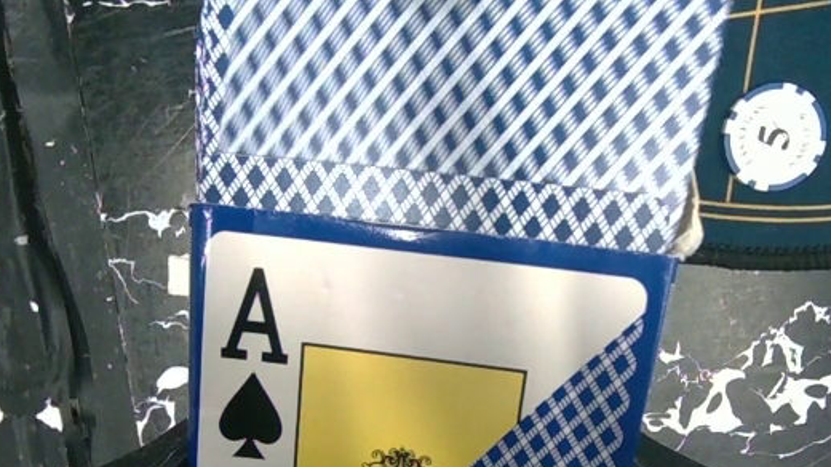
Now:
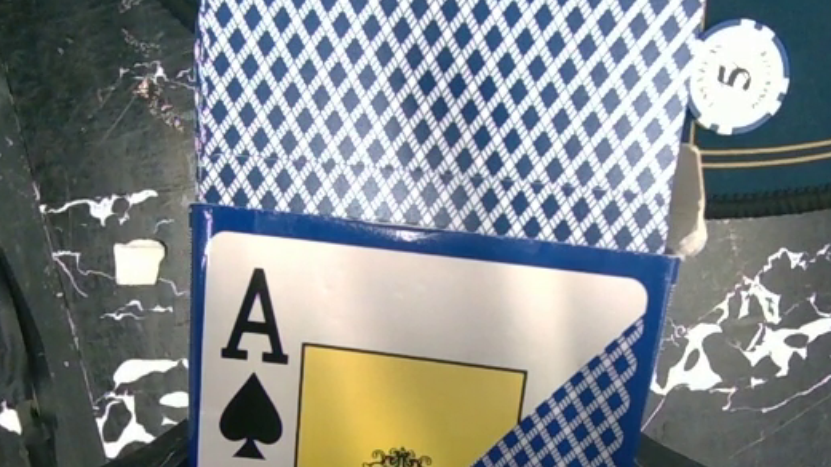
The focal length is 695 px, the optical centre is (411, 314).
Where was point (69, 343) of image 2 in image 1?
[115, 346]
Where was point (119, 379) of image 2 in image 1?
[162, 385]
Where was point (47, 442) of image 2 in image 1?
[84, 440]
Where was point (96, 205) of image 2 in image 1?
[155, 217]
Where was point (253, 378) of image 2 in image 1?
moved
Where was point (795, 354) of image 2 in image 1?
[814, 403]
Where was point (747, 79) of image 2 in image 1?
[785, 139]
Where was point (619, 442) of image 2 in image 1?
on the gripper
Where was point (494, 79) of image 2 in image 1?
moved
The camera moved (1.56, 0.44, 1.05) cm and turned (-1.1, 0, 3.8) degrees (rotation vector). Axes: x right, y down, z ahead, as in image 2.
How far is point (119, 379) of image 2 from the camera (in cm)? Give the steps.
Match in image 1: (162, 385)
Lens distortion: small
Corrected for the turn = (162, 385) rotated by (1.1, 0, -3.8) degrees = (167, 388)
Shift in x = 167 - 119 = 48 px
Pixels from centre = 167 - 411 = -244 px
Depth = (focal length * move right - pixels from centre * move ahead) / shift = (695 * 1.56 - (-244) * 1.05) / 48 = (1084.2 - (-256.2)) / 48 = 1340.4 / 48 = 27.9 cm
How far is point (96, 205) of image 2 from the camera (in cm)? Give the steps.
Match in image 1: (155, 217)
Lens distortion: small
Corrected for the turn = (155, 217) rotated by (1.1, 0, -3.8) degrees = (148, 221)
Shift in x = 148 - 96 = 52 px
Pixels from centre = 148 - 411 = -263 px
Depth = (focal length * move right - pixels from centre * move ahead) / shift = (695 * 1.56 - (-263) * 1.05) / 52 = (1084.2 - (-276.15)) / 52 = 1360.35 / 52 = 26.2 cm
